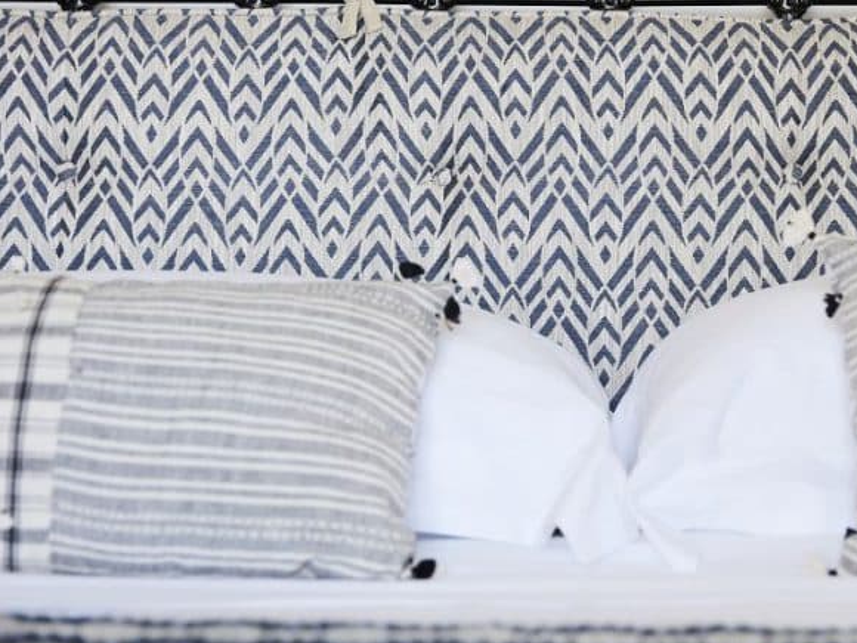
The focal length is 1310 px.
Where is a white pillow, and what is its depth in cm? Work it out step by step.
Location: (742, 424)
Edges: (664, 552), (825, 283)
Apparent span = √((825 - 664)² + (552 - 283)²) = 313 px
True span ≈ 29.4 cm
Distance from the camera = focal length · true span / apparent span = 1310 · 29.4 / 313 = 123.0 cm
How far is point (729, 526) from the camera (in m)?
1.22
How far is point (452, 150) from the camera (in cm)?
146.4
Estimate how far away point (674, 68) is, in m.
1.47
